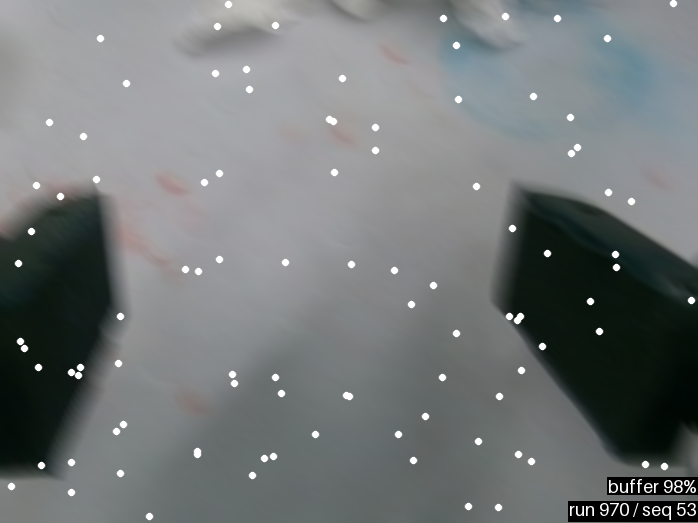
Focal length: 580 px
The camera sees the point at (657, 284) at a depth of 0.08 meters.
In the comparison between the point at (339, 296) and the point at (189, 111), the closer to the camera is the point at (339, 296).
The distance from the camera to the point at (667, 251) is 0.08 meters.
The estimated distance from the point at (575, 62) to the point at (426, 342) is 0.08 meters.
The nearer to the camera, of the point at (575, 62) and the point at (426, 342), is the point at (426, 342).
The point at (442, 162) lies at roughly 0.14 meters from the camera.
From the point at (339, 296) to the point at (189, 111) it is 0.07 meters.
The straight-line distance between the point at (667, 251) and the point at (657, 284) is 0.01 meters.
